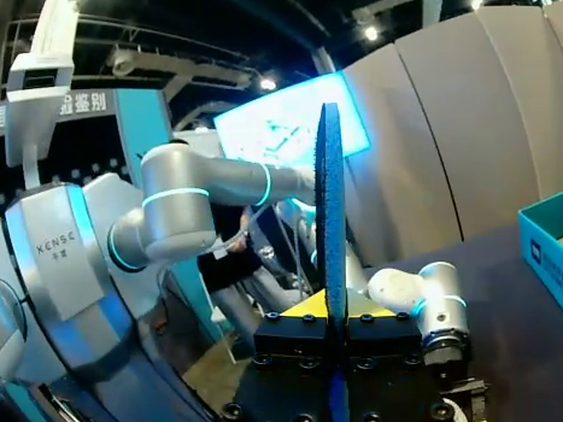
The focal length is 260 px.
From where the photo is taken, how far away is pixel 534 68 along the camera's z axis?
2.739 feet

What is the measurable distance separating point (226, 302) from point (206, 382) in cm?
100.8

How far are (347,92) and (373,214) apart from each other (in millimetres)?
1030

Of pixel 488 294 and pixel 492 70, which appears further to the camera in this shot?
pixel 492 70

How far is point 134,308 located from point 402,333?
0.61 metres

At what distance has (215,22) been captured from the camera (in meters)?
3.45

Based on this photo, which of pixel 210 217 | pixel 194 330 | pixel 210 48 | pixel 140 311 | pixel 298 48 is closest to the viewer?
pixel 210 217

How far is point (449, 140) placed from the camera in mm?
1416

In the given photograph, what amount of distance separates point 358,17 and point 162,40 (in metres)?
4.00

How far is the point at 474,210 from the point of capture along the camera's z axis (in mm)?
1447

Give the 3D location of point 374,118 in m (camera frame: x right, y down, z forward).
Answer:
(0.689, -0.709, 1.753)

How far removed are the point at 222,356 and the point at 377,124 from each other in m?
2.41

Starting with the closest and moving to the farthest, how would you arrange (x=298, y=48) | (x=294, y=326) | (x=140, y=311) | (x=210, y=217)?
(x=294, y=326) < (x=210, y=217) < (x=140, y=311) < (x=298, y=48)

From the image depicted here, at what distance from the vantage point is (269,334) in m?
0.08

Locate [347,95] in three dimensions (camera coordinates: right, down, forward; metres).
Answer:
(0.463, -0.856, 1.698)

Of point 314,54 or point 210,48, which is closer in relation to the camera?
point 210,48

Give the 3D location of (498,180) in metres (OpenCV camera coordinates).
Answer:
(1.448, -0.195, 1.246)

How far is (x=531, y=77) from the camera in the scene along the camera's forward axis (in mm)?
869

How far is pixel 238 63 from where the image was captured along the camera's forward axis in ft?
16.80

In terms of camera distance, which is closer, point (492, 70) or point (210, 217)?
point (210, 217)

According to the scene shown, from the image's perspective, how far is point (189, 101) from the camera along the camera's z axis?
5.49 meters

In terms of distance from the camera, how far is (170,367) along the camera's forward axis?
2.149ft

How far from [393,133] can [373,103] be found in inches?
11.25
